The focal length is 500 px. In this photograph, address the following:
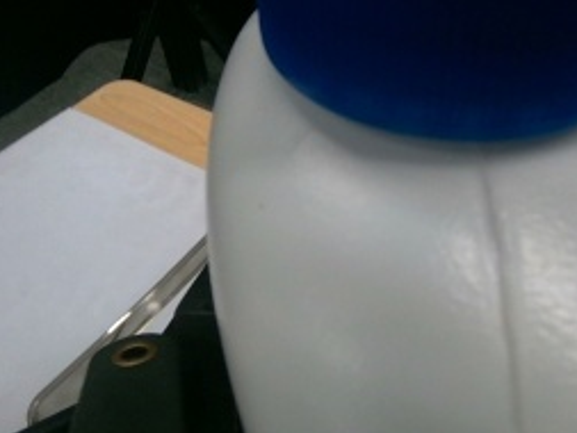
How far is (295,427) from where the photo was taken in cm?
6.3

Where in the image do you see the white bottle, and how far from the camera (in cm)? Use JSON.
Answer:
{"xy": [468, 327], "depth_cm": 5.7}

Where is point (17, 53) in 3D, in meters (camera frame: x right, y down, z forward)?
(-0.724, -0.440, 1.461)

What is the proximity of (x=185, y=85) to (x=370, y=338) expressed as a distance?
1.58 m

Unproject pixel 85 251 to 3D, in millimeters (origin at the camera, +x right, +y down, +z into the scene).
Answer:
(-143, 26, 375)

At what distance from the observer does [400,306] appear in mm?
60

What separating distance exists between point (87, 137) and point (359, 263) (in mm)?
439

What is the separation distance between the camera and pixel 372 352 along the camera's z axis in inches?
2.34

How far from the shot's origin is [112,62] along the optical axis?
170.3cm

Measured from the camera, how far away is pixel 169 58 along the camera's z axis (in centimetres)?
149.0

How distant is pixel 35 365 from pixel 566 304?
33.3cm

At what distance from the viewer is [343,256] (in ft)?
0.21

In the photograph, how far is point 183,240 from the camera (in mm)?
374

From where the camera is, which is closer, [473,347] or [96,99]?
[473,347]

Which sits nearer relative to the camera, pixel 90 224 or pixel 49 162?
pixel 90 224

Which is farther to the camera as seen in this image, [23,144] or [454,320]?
[23,144]

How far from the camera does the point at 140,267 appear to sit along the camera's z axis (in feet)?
1.19

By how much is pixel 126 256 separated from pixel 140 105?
7.60 inches
